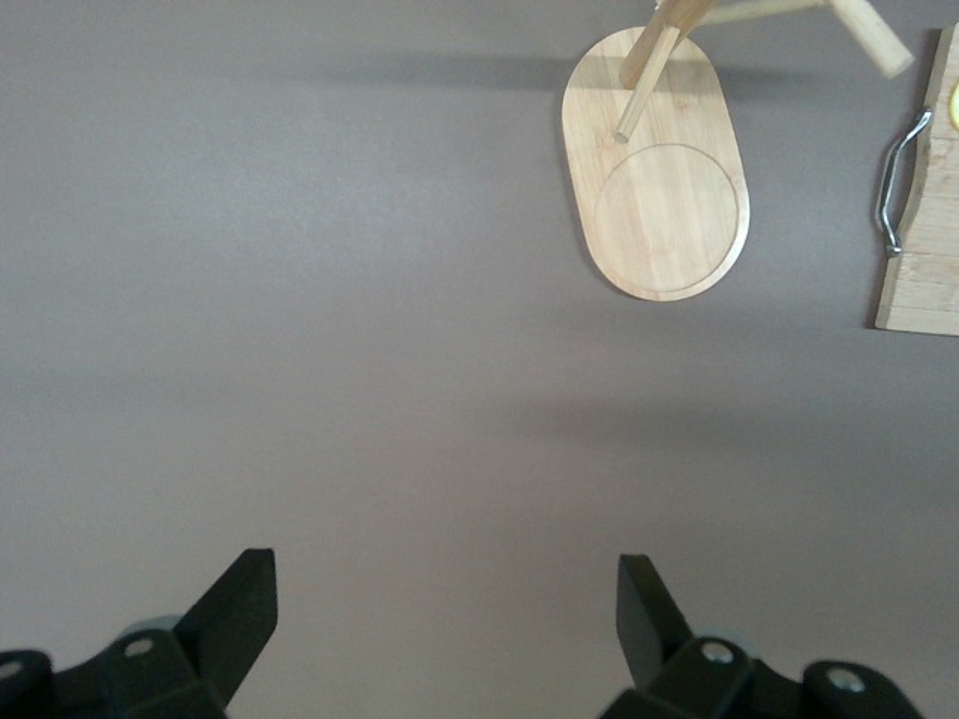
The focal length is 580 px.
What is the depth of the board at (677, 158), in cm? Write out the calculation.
True size ~ 13.5 cm
Edge pixels: (573, 182), (735, 146)
Size in the image = sqrt((735 - 573)**2 + (182 - 146)**2) = 166 px
Distance = focal length * true size / size in the image = 580 * 13.5 / 166 = 47.2 cm
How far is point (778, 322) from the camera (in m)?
0.507
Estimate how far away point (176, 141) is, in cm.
49.3
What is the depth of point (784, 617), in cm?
56.3
